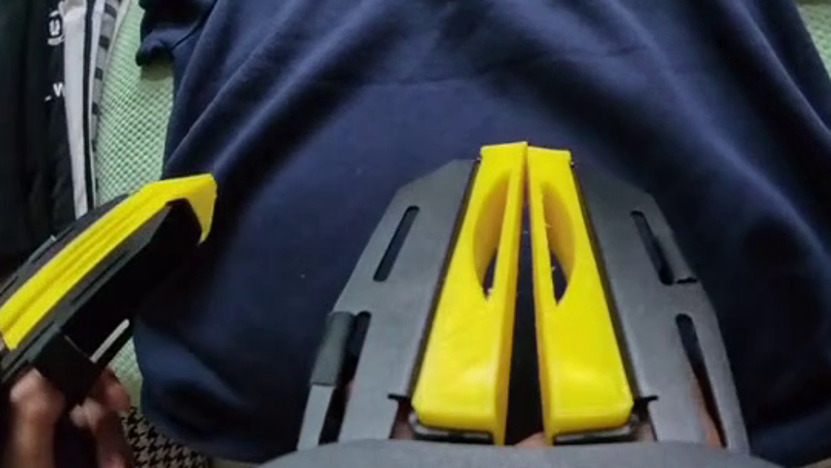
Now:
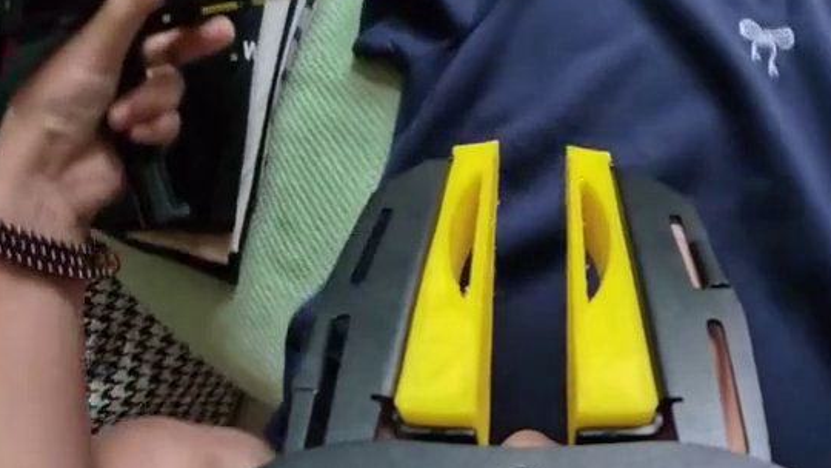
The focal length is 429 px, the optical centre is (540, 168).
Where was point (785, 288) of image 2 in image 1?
[502, 83]
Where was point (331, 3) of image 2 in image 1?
[121, 39]
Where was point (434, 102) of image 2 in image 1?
[191, 69]
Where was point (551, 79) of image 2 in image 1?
[277, 12]
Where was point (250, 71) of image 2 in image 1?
[62, 106]
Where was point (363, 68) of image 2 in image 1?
[148, 73]
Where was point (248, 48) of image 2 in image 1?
[57, 88]
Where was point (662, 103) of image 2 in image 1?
out of view
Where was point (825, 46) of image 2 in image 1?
out of view
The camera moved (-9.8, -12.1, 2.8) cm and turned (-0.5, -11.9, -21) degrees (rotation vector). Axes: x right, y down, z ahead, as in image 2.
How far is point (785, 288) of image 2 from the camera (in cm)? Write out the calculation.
Same point in image 1: (502, 83)
Lens distortion: too large to triangulate
Estimated depth ≈ 22.8 cm
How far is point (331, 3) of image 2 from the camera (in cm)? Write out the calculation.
Same point in image 1: (121, 39)
Lens distortion: too large to triangulate
Estimated depth ≈ 36.9 cm
